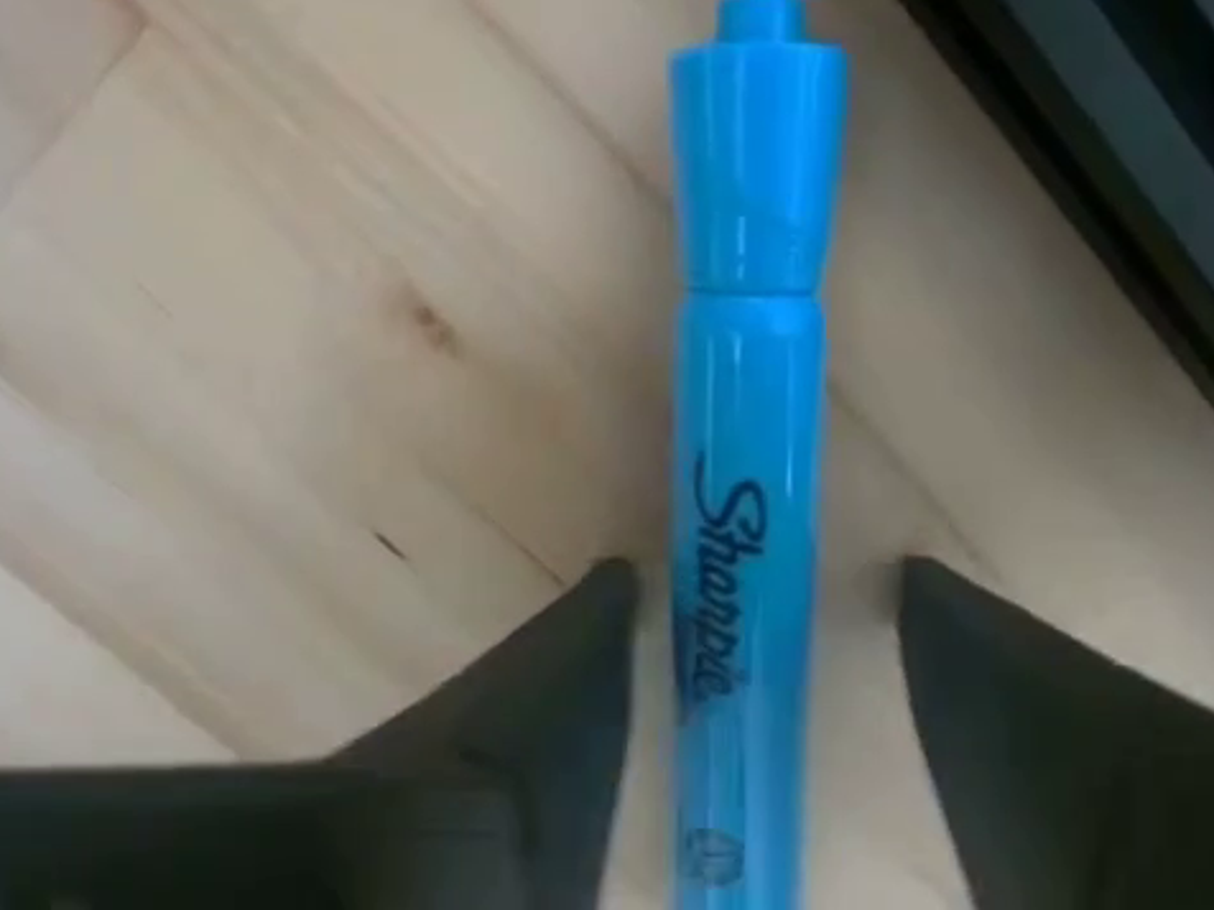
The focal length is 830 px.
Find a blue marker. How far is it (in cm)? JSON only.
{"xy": [758, 82], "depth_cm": 7.6}
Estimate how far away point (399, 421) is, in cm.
9.9
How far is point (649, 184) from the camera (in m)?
0.091
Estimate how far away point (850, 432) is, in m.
0.101
